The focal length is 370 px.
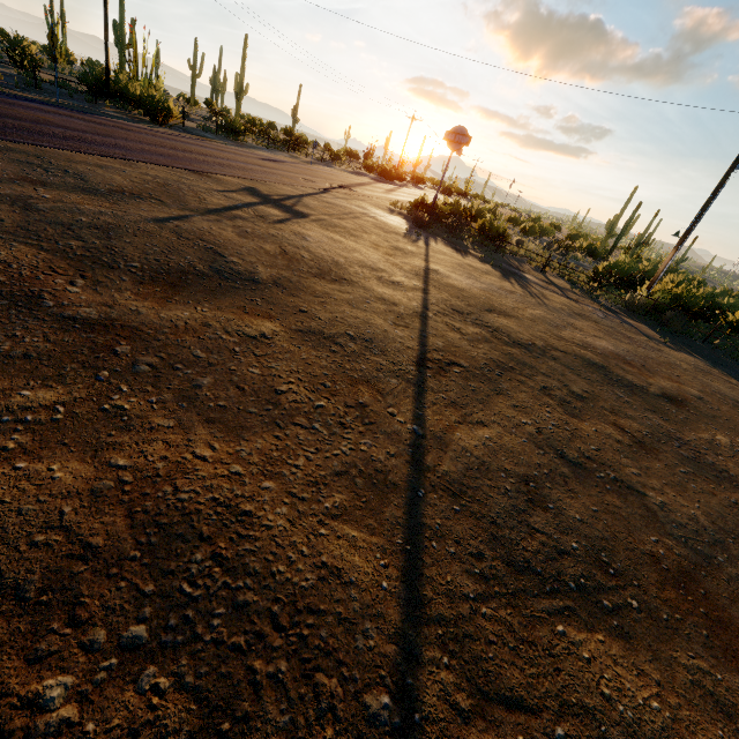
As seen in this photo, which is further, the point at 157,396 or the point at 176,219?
the point at 176,219

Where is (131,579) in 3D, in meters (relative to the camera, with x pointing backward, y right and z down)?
(-2.15, -1.39, 1.22)

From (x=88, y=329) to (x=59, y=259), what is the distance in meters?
1.68

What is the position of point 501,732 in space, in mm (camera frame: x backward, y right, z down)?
(-2102, 752, 2065)

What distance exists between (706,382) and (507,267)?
8599 mm

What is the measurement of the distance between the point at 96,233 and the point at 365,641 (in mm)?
6476

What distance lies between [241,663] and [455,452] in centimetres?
276

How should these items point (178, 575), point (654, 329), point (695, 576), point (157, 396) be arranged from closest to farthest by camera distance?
point (178, 575)
point (157, 396)
point (695, 576)
point (654, 329)

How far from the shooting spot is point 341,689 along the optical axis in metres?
2.03

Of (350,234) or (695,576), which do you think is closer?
(695,576)

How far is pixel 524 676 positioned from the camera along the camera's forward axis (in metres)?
2.38

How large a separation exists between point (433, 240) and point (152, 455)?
48.2ft

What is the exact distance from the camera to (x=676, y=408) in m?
7.55

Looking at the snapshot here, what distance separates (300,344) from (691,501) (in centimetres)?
550

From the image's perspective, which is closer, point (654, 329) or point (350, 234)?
point (350, 234)

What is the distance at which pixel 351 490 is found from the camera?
323cm

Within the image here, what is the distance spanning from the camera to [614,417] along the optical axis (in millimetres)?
6234

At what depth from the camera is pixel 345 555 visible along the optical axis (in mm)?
2676

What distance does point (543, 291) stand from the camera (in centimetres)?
1384

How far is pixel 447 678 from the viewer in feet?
7.32

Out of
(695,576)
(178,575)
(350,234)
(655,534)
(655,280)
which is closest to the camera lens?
(178,575)

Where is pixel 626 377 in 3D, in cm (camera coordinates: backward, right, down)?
(-810, 563, 16)

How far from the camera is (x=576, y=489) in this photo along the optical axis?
424cm
